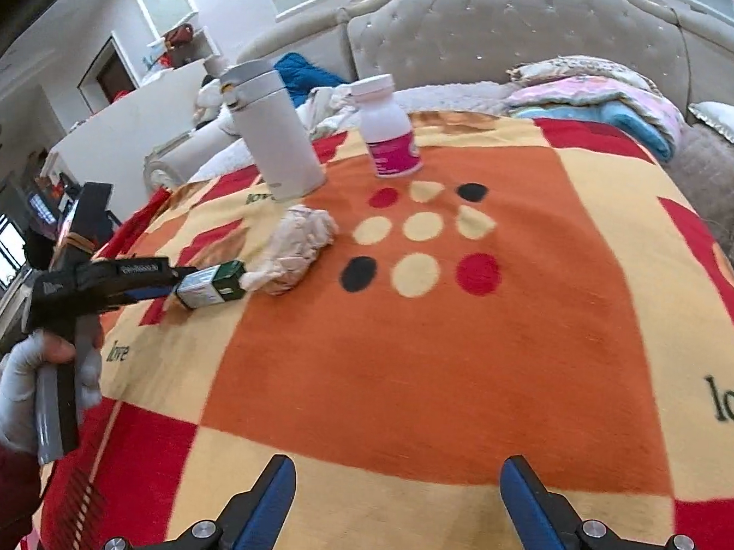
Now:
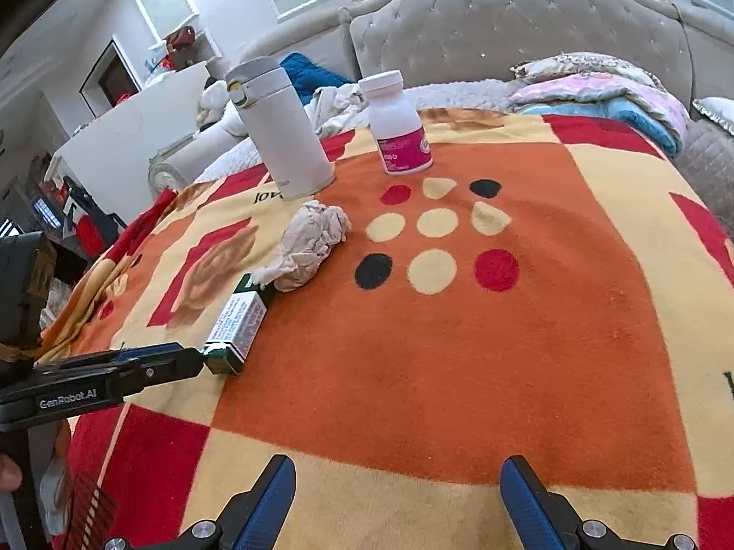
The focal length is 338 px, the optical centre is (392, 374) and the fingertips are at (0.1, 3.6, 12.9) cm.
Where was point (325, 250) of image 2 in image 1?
[312, 253]
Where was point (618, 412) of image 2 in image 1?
[595, 414]
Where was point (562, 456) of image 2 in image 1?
[540, 458]
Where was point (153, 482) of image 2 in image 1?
[143, 479]
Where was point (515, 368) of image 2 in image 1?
[494, 369]
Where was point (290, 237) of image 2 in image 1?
[277, 241]
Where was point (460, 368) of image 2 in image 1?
[441, 369]
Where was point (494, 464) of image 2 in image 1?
[477, 464]
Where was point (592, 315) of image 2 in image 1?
[572, 319]
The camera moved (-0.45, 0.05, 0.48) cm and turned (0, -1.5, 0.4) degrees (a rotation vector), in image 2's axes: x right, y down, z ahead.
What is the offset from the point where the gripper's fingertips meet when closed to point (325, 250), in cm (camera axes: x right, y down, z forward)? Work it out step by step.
Same point in image 1: (312, 253)
Lens distortion: small
With the camera's turn undone = (312, 253) rotated by (0, 1.5, -0.4) degrees = (320, 254)
Parallax in x = 320 - 325 = -5 px, too small to triangulate
Estimated depth ≈ 22.2 cm
Right of the camera ≈ -4.7 cm
Down from the camera ≈ -8.7 cm
From the fingertips = (right, down, depth) - fingertips = (-4.7, -8.7, 22.2) - (0.1, 3.6, 12.9) = (-4.8, -12.3, 9.3) cm
Between the fingers? no
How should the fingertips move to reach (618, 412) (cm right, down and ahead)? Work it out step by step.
Same point in image 1: (595, 414)
Lens distortion: too large to triangulate
Estimated depth ≈ 11.8 cm
Right of the camera ≈ 9.4 cm
Down from the camera ≈ 1.6 cm
From the fingertips = (right, down, depth) - fingertips = (9.4, 1.6, 11.8) - (0.1, 3.6, 12.9) = (9.3, -2.0, -1.1) cm
Between the fingers? no
